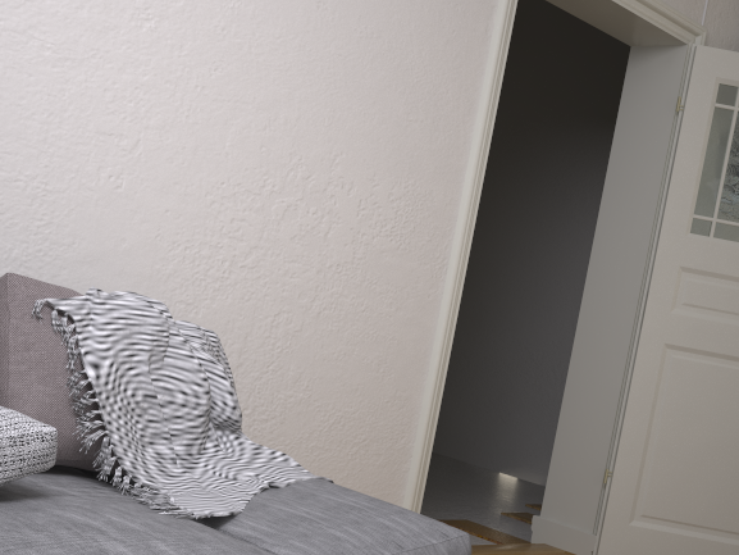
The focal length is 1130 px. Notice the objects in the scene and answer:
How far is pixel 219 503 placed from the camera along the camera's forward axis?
2199 millimetres

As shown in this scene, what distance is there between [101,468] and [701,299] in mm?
3050

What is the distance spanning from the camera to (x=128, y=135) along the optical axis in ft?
9.56

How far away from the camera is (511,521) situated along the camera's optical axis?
551cm

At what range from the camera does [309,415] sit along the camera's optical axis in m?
3.47

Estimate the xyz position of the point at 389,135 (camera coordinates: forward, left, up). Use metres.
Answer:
(3.57, -0.06, 0.44)

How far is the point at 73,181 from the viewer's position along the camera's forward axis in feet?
9.24

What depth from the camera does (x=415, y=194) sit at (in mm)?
3682

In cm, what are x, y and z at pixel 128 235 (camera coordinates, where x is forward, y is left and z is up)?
(295, 63, 11)

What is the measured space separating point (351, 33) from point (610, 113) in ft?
13.2

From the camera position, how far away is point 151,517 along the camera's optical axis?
200cm

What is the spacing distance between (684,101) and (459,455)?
3.51m

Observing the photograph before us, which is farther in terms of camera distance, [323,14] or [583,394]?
[583,394]

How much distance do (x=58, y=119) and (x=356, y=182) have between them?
1.03 metres

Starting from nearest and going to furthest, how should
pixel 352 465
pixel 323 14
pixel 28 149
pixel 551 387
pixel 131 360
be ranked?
pixel 131 360 < pixel 28 149 < pixel 323 14 < pixel 352 465 < pixel 551 387

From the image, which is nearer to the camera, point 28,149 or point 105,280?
point 28,149

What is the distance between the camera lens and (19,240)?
2.73m

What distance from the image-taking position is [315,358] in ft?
11.3

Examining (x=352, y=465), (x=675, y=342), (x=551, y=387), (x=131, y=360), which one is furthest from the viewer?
(x=551, y=387)

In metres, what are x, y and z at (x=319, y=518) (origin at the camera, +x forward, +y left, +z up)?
(2.19, 0.10, -0.47)

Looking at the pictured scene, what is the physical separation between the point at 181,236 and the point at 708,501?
8.68 ft

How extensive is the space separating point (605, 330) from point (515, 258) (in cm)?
272

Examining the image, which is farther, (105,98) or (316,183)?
(316,183)
